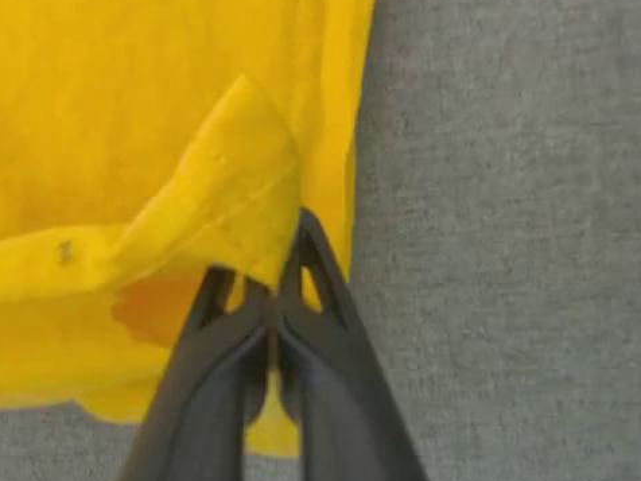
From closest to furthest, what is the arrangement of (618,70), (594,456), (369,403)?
1. (369,403)
2. (618,70)
3. (594,456)

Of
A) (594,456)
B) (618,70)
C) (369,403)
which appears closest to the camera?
(369,403)

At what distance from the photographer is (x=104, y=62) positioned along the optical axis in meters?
0.15

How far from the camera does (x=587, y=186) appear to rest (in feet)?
0.45

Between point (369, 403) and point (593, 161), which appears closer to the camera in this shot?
point (369, 403)

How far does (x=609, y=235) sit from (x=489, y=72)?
0.04 m

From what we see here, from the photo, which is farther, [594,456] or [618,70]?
[594,456]

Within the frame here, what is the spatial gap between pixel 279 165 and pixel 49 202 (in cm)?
8.3

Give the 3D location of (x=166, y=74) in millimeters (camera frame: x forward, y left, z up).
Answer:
(145, 35, 37)

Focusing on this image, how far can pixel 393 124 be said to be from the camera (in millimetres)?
140

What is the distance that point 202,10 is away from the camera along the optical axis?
0.464ft

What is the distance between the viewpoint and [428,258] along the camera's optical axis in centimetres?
14.6

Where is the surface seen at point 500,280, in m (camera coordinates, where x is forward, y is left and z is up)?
(0.145, -0.037, -0.008)

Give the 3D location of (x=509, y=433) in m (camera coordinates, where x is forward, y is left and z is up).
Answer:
(0.154, -0.040, -0.041)

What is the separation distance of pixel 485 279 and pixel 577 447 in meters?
0.04

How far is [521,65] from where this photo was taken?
0.14 meters

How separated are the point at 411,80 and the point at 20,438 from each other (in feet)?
0.44

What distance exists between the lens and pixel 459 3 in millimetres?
134

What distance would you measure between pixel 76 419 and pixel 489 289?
0.347ft

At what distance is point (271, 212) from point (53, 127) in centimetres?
8.4

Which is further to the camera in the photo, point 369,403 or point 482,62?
point 482,62

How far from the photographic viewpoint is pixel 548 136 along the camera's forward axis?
13.6cm

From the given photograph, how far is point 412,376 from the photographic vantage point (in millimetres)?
153
